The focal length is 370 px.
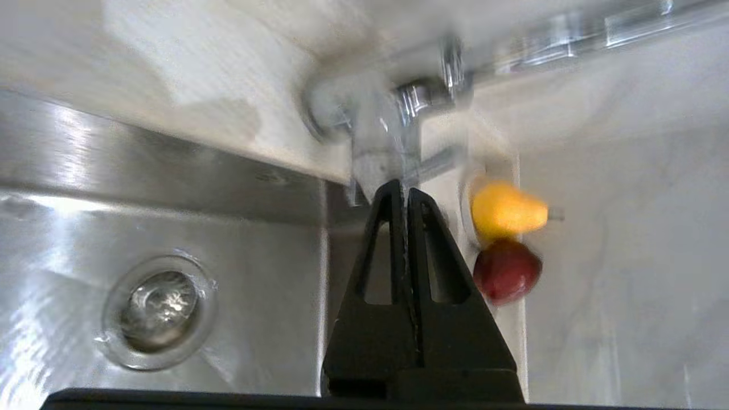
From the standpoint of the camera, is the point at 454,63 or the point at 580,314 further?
the point at 580,314

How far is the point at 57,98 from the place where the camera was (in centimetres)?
17.5

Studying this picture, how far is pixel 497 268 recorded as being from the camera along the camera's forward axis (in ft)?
1.56

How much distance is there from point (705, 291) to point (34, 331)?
698mm

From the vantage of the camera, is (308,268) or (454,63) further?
(308,268)

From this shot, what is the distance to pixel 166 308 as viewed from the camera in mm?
410

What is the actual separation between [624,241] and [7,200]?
667mm

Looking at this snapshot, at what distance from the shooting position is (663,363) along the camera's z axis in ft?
1.46

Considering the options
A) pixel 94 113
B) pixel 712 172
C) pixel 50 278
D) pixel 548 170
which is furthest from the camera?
pixel 548 170

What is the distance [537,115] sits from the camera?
46.1 centimetres

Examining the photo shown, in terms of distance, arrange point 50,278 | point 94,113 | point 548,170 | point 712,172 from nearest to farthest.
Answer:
point 94,113 < point 50,278 < point 712,172 < point 548,170

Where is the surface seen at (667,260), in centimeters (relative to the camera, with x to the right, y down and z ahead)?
(37.4, 6.2, 45.4)

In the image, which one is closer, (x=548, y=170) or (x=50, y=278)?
(x=50, y=278)

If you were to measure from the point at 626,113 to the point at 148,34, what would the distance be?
50.0 cm

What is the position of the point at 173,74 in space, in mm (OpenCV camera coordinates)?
(-116, -83, 223)

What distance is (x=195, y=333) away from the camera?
43.6cm

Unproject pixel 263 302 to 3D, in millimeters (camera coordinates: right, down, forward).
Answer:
(-141, 128, 514)

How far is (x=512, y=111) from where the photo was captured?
1.470 ft

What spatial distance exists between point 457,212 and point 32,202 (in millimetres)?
445

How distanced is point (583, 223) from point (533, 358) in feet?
0.67

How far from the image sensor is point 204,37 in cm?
24.2

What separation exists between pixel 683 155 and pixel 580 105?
15.5 cm

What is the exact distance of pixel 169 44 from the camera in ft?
0.73
